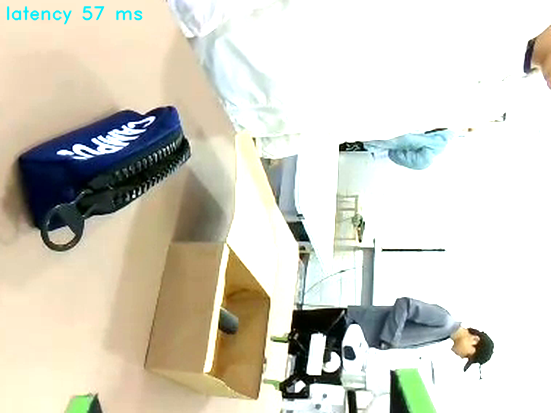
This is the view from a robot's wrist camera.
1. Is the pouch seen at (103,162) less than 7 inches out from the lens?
No.
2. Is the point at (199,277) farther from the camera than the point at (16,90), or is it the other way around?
point at (199,277)
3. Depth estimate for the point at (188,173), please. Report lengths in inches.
31.1
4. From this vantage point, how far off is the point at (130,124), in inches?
20.5
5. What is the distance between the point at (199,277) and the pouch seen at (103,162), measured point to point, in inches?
11.6
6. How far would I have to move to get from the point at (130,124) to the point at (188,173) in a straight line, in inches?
10.7
